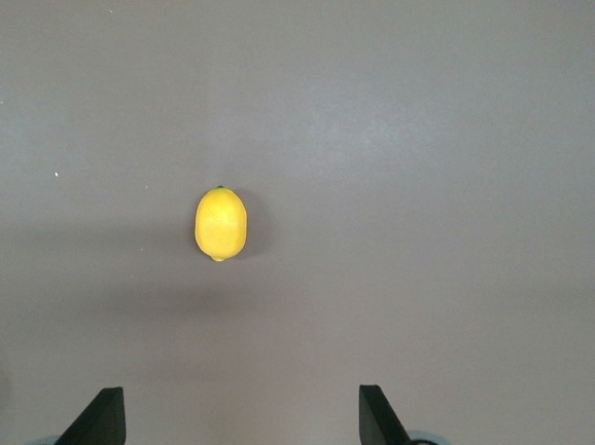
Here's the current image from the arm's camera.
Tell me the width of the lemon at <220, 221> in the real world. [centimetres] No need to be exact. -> about 6 cm
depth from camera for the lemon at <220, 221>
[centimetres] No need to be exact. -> about 46 cm
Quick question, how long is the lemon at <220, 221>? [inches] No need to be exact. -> about 3 in
